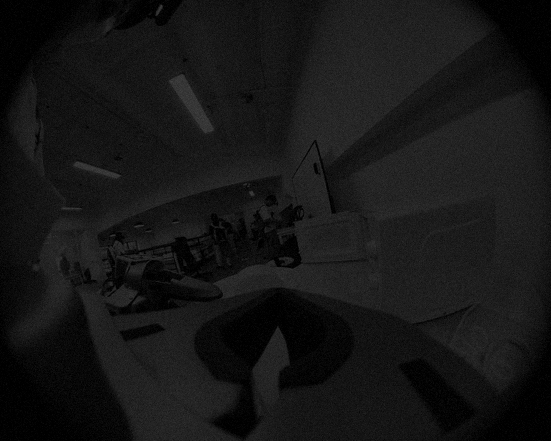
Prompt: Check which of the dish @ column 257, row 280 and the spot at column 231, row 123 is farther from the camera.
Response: the spot at column 231, row 123

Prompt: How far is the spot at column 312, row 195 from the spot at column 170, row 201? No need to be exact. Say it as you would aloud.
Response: three hundred seventy-six centimetres

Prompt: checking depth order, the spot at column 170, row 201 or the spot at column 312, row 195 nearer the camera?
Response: the spot at column 312, row 195

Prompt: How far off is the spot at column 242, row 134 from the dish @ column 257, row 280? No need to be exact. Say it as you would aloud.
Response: three hundred sixty-two centimetres

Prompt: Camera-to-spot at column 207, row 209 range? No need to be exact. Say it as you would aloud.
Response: four hundred twenty-eight centimetres

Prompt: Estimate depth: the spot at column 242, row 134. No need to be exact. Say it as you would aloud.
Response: two hundred eighty-eight centimetres

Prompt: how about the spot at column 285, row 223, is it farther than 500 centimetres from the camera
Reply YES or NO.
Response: NO

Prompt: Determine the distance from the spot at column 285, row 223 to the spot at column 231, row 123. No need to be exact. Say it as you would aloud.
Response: two hundred seventy-six centimetres

